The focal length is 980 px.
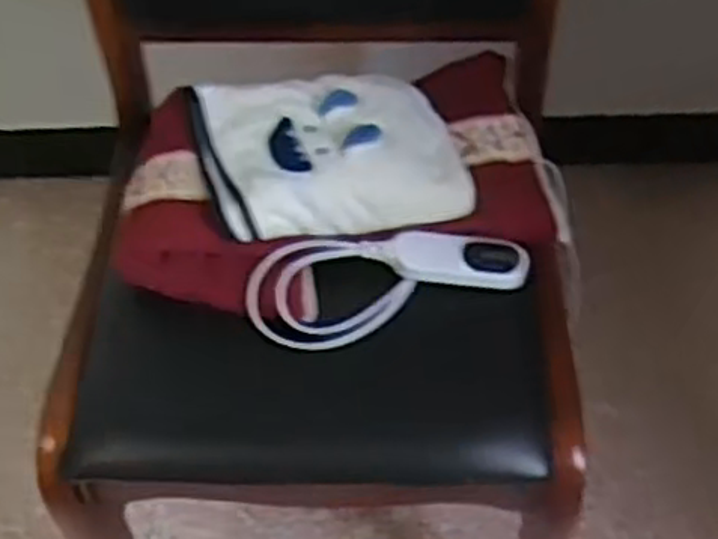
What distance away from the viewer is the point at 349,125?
2.843ft

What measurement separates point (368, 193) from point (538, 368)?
0.206m

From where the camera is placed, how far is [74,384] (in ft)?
2.669

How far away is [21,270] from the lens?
1.513m

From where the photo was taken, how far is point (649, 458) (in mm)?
1352

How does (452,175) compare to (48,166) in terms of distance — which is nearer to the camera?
(452,175)

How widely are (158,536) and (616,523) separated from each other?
0.557 m

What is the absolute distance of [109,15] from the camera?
93.5 centimetres

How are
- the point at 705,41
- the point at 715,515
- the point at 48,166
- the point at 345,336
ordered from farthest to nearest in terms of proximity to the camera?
the point at 48,166
the point at 705,41
the point at 715,515
the point at 345,336

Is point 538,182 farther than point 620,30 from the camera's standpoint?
No

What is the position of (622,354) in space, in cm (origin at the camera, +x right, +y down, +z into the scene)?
(38.9, 12.6, 145.7)

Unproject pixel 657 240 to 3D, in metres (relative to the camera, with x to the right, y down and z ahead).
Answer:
(0.446, -0.044, 1.478)

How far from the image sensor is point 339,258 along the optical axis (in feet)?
2.800

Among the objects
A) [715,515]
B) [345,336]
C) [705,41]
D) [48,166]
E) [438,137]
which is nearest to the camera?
[345,336]

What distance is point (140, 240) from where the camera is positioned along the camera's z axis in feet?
2.786

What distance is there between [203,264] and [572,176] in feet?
2.759

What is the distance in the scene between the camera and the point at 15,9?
6.469 feet

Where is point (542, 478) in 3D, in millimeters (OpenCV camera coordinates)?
(143, 162, 766)

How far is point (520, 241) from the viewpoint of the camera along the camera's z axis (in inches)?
34.10

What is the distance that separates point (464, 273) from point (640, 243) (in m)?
0.724

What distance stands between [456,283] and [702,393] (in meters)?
0.695

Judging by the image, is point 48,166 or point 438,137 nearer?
point 438,137

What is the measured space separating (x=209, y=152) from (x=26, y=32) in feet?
4.274
